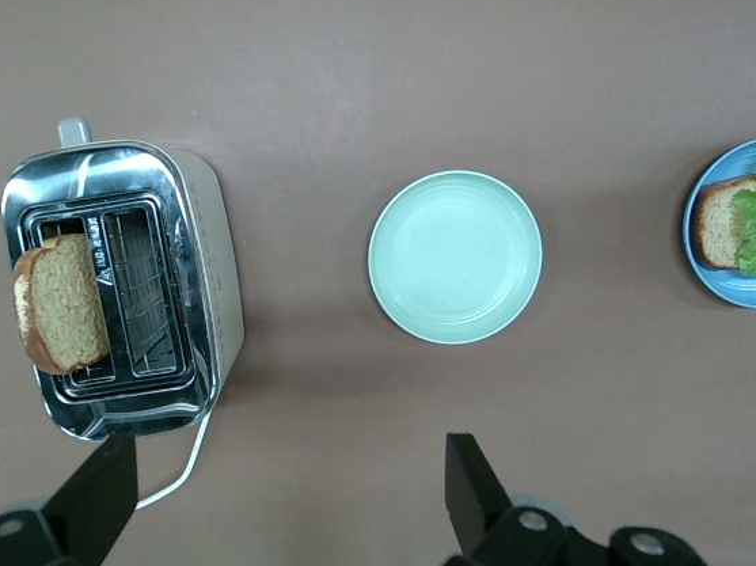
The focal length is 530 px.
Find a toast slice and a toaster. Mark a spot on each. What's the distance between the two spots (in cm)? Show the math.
Toast slice: at (57, 302), depth ≈ 40.5 cm
Toaster: at (145, 202), depth ≈ 42.1 cm
Offset across the image ≈ 10.0 cm
Depth offset = 42.1 - 40.5 = 1.6 cm
Total distance = √(offset across the image² + depth offset²) = √(10.0² + 1.6²) = 10.1 cm
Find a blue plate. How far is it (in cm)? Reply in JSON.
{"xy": [726, 284], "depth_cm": 61.4}
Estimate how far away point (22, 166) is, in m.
0.417
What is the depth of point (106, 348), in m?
0.449
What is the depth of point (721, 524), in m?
0.665
